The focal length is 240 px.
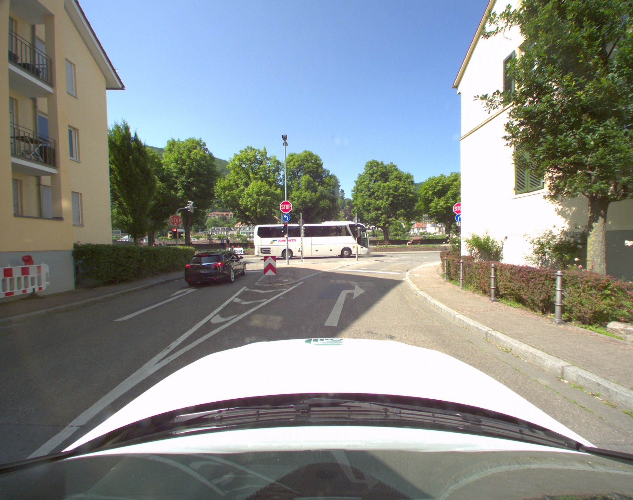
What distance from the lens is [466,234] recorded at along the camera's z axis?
38.3 ft

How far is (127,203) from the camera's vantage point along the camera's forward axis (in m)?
17.5

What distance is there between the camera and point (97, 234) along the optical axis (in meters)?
11.4

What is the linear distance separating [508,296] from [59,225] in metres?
14.0

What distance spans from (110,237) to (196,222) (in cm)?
2783

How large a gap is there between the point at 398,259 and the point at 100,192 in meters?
21.3

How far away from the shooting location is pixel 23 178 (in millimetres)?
8456

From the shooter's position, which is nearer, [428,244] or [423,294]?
[423,294]

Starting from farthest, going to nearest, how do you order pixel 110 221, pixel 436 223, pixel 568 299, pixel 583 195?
pixel 436 223 > pixel 110 221 > pixel 583 195 > pixel 568 299

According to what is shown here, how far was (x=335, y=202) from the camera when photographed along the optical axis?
128ft

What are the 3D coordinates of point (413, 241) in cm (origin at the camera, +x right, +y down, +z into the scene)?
(1463, -115, 3754)

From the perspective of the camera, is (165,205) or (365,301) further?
(165,205)

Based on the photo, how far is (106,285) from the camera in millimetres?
9860

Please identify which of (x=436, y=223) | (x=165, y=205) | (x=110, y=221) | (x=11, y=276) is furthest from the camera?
(x=436, y=223)

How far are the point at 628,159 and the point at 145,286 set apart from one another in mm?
14474

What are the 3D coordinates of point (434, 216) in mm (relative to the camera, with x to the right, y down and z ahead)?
(22597, -6204, 47142)

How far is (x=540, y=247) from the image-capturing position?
7.17 m

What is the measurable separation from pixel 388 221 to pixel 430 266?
23.8 m

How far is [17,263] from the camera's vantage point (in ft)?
23.7

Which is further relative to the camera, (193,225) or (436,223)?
(436,223)

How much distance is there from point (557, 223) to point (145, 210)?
2445 cm

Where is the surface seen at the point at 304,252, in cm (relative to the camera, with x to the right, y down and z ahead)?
(-166, 41, 2411)

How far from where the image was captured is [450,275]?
894 cm
